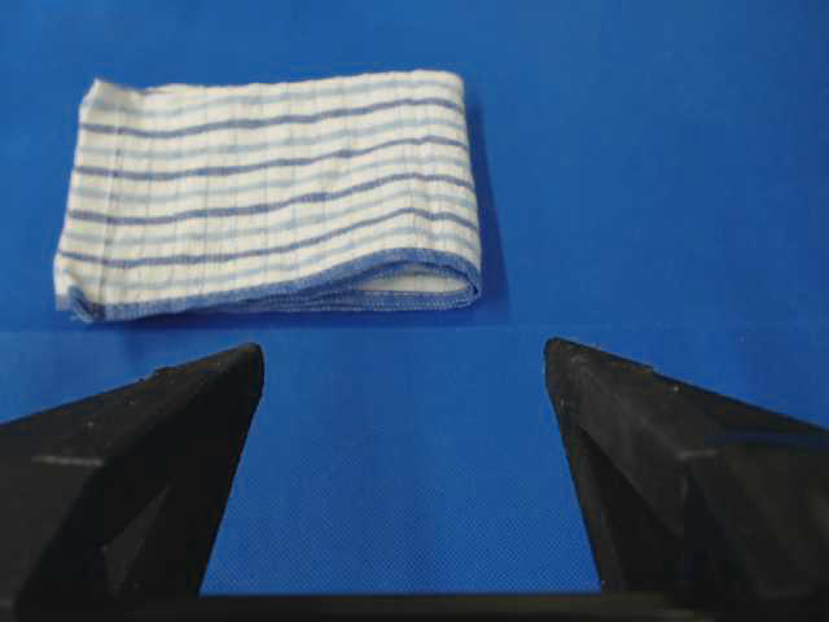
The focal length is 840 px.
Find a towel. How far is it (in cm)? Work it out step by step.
Location: (273, 195)
Opposite edges: (66, 202), (475, 189)
Size in pixels = sqrt((475 - 66)^2 + (202 - 189)^2) = 409 px
True size ≈ 17.6 cm
Depth = focal length * true size / size in pixels = 840 * 17.6 / 409 = 36.1 cm
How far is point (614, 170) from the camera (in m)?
0.399
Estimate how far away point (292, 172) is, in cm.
38.1
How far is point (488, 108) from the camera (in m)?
0.425
